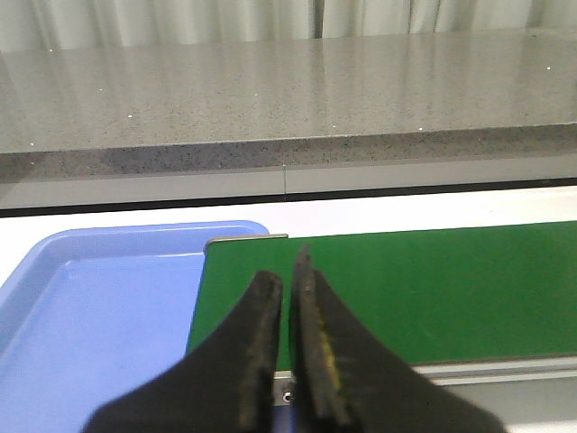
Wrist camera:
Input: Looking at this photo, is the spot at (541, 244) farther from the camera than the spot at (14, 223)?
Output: No.
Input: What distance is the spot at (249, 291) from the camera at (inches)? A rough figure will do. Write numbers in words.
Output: Four inches.
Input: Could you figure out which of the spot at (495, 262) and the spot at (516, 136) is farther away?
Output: The spot at (516, 136).
